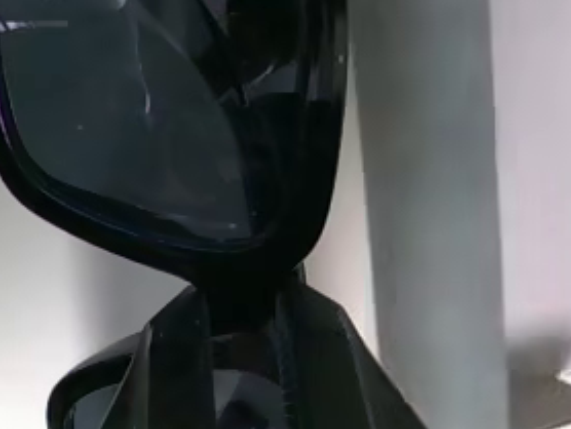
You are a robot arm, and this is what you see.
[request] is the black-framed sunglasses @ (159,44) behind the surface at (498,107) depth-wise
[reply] No
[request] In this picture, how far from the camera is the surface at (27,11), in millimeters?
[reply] ~119 millimeters
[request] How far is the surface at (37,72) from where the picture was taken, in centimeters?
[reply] ~12.0 centimeters
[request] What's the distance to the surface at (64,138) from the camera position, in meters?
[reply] ~0.122 meters
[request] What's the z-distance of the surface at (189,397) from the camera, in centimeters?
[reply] ~10.0 centimeters
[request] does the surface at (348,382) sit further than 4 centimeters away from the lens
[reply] Yes
